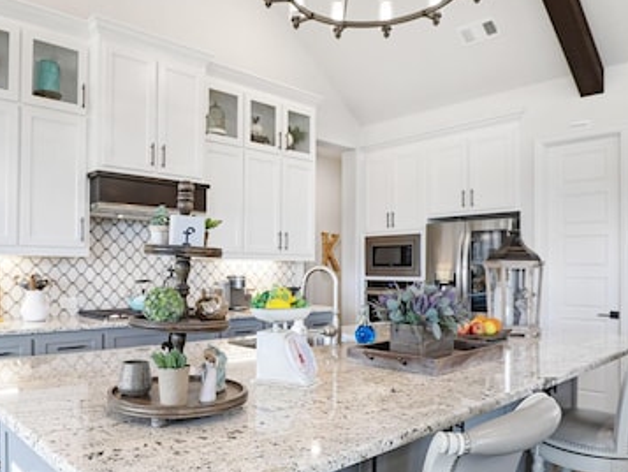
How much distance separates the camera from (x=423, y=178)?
221 inches

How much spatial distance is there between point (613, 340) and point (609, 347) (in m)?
0.32

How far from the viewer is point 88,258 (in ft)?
12.5

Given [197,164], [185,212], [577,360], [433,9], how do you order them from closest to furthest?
[185,212] < [577,360] < [433,9] < [197,164]

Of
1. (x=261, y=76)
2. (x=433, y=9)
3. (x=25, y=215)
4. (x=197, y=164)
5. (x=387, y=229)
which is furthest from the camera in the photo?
(x=387, y=229)

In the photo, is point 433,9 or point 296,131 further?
point 296,131

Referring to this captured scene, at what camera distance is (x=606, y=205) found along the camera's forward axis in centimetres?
454

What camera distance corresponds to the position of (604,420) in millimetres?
2448

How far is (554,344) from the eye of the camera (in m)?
2.70

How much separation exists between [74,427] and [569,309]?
4.46 meters

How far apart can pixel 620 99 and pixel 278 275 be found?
10.5 feet

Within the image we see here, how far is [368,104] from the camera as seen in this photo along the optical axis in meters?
5.87

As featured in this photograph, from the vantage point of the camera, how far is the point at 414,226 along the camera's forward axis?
5615 mm

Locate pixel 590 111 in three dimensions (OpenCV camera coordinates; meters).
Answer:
(2.24, -1.00, 4.64)

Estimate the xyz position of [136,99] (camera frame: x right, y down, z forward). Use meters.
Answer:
(-1.31, -0.99, 3.74)

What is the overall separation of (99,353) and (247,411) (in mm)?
1084

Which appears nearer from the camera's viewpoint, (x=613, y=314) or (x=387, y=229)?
(x=613, y=314)

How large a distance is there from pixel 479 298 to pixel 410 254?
2.81ft

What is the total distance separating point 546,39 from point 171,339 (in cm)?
440

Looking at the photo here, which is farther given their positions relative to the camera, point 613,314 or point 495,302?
point 613,314

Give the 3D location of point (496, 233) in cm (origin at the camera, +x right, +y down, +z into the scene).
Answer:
(163, -1, 496)

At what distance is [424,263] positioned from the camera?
17.8 ft

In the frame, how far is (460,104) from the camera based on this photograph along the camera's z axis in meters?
5.41
